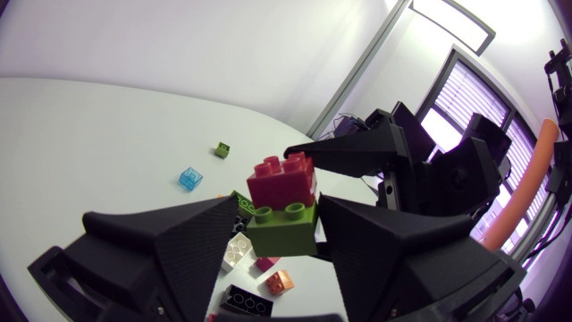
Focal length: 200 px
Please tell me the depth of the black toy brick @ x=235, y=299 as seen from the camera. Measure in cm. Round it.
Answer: roughly 20 cm
